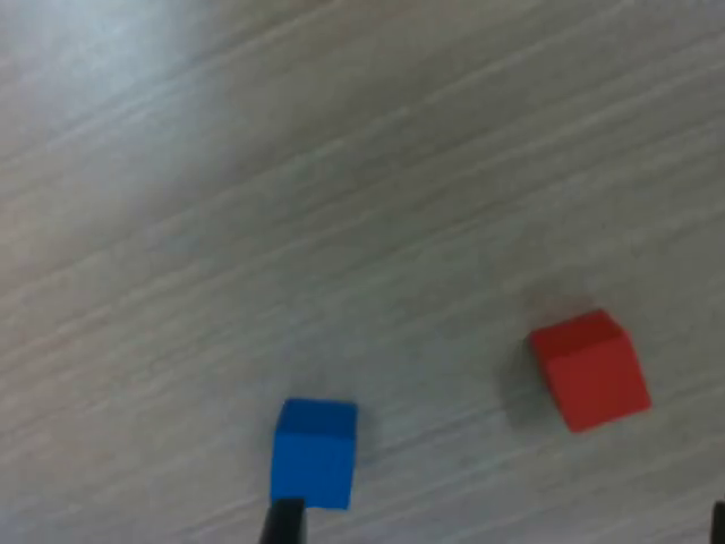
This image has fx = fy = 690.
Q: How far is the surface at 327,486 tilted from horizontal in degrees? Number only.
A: 5
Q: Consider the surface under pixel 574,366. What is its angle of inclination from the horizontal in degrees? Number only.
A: 10
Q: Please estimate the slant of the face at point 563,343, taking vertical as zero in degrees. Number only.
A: 0
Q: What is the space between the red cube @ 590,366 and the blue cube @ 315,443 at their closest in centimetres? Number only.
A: 6.1
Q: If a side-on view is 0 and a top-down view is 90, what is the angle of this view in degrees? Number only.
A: 75
